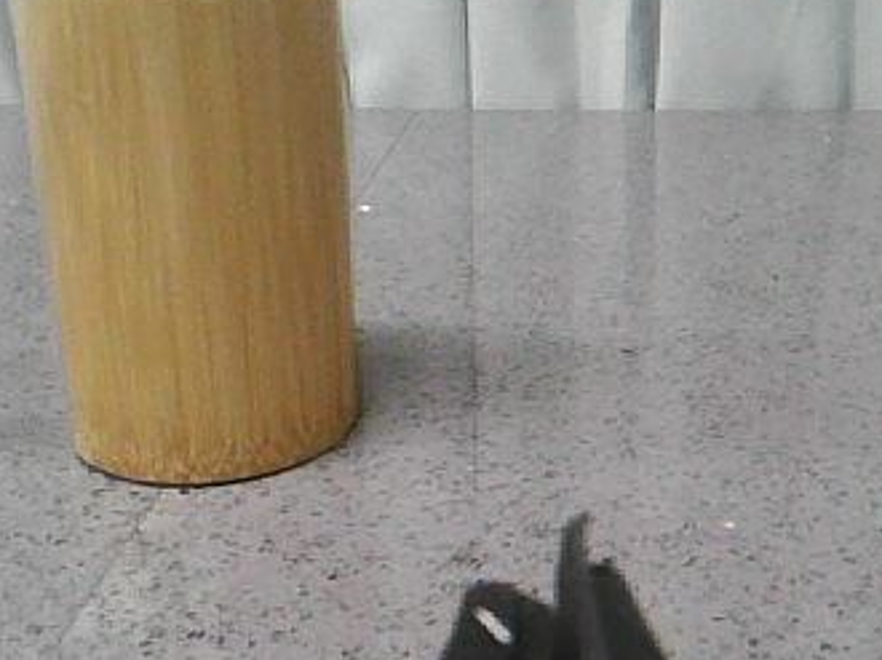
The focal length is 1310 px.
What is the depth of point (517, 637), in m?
0.099
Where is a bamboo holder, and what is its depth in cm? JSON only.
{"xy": [177, 68], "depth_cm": 31.0}
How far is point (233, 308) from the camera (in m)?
0.335
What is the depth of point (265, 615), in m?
0.295
